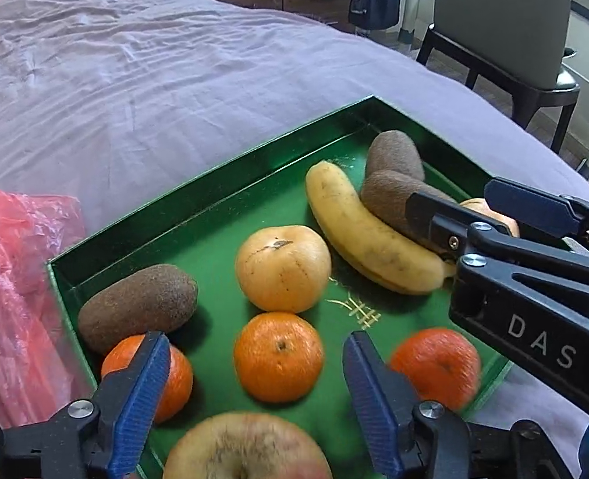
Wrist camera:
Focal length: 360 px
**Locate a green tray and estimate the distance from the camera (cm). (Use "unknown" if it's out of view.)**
[193, 197], 23.8cm

